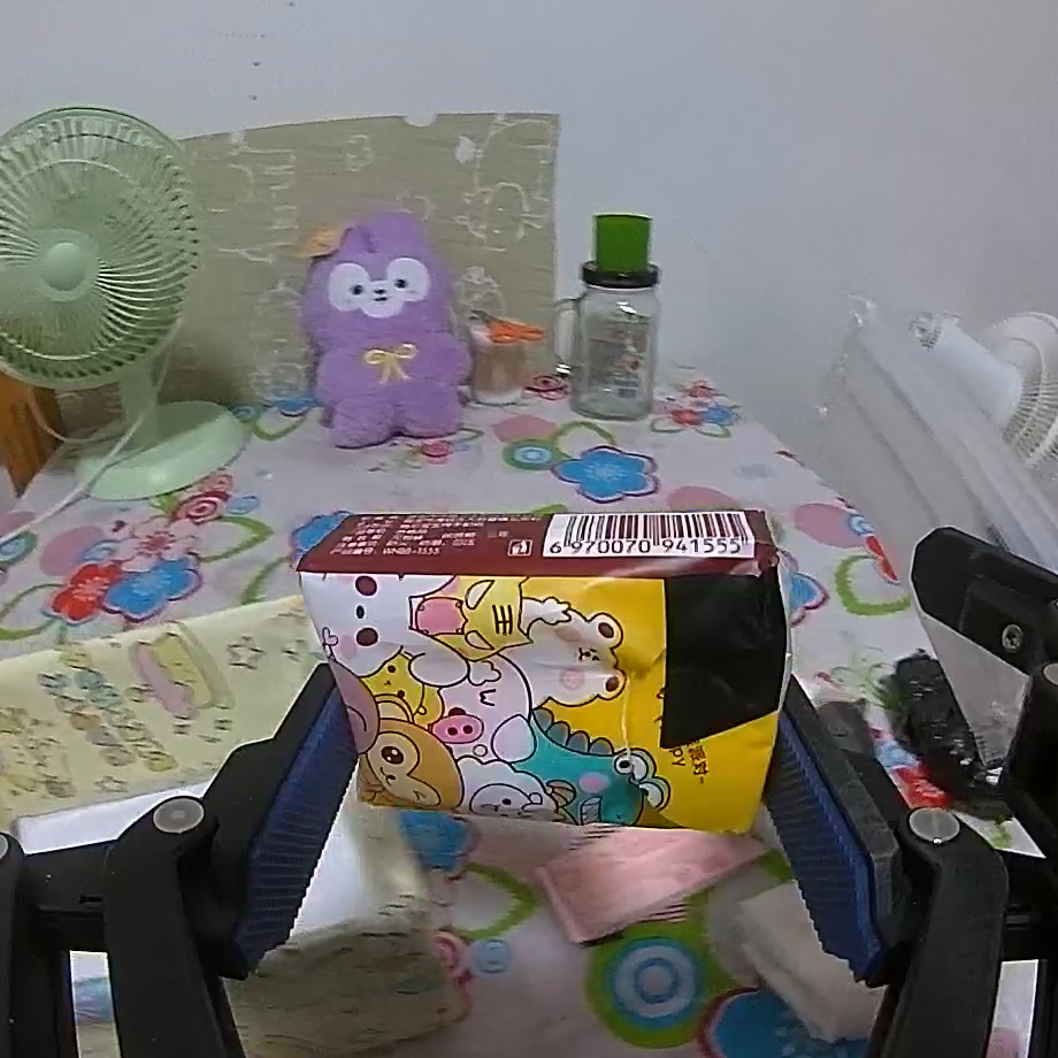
Q: If a robot planned a grasp for the yellow cartoon-printed box at 545,667 assuming it was the size of the purple plush toy at 373,304, would it overestimate or underestimate the object's width?
A: overestimate
Q: To help a person at the camera spot the purple plush toy at 373,304, should I tell them it's right or left of the green fan at 73,237?
A: right
Q: If the aim is to nudge the green fan at 73,237 so it ends up nearer the purple plush toy at 373,304, should the gripper contact the green fan at 73,237 on its right or left side from the camera's perspective?
A: left
Q: Which of the yellow cartoon-printed box at 545,667 or the purple plush toy at 373,304 would need the larger backdrop to be photographed in full?
A: the purple plush toy
Q: If they were exactly equal in size, which would fill less of the frame: the purple plush toy at 373,304 or the green fan at 73,237?
A: the purple plush toy
